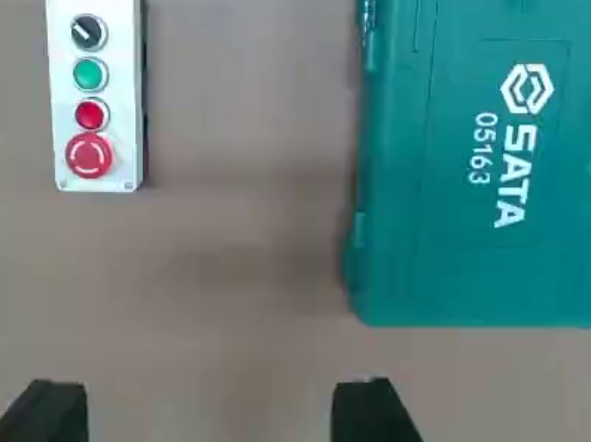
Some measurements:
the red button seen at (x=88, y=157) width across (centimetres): 4
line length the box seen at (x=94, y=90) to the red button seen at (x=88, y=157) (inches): 2
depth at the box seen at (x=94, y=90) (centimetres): 48
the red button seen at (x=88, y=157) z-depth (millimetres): 479
